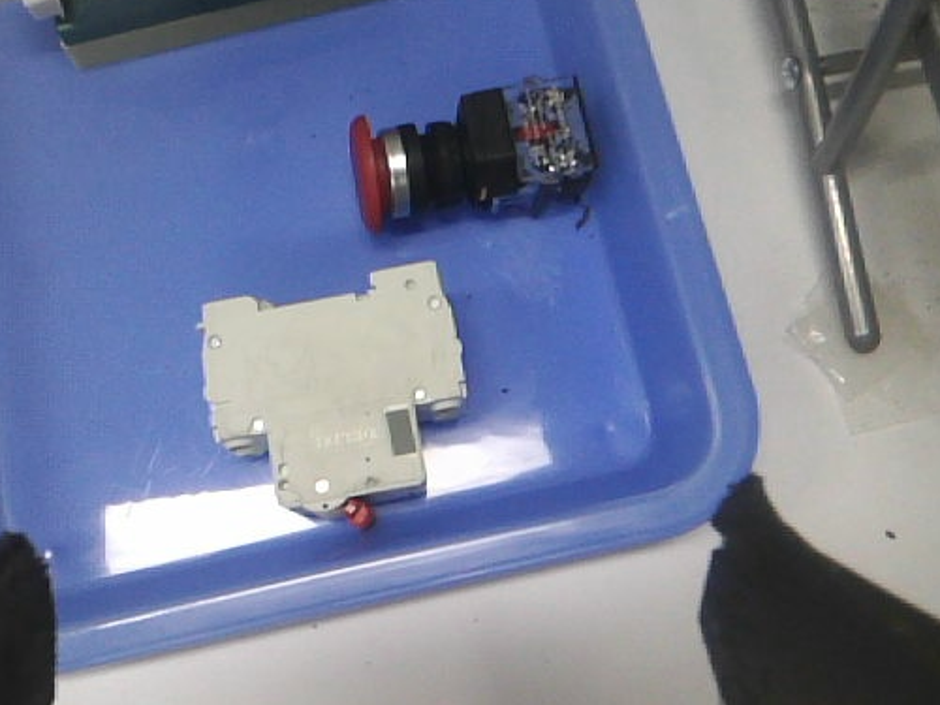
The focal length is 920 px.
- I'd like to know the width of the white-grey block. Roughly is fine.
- Approximately 8 cm.
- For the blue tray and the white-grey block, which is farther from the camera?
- The blue tray.
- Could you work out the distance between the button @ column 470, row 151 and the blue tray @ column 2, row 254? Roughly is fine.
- Approximately 17 cm.
